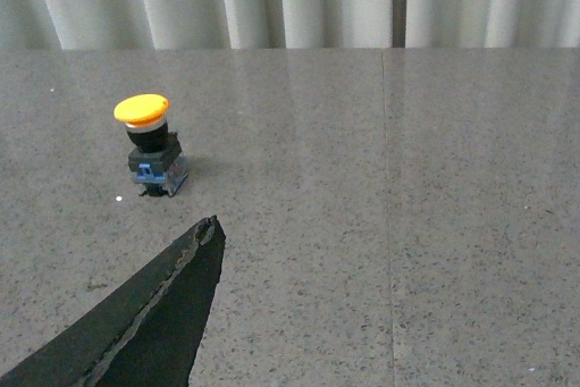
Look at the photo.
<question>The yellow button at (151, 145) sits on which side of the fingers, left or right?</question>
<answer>For the yellow button at (151, 145), it's left.</answer>
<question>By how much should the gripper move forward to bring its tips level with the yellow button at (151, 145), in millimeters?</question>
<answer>Looks like 213 mm.</answer>
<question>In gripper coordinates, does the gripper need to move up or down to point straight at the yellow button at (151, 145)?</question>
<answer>Move down.</answer>
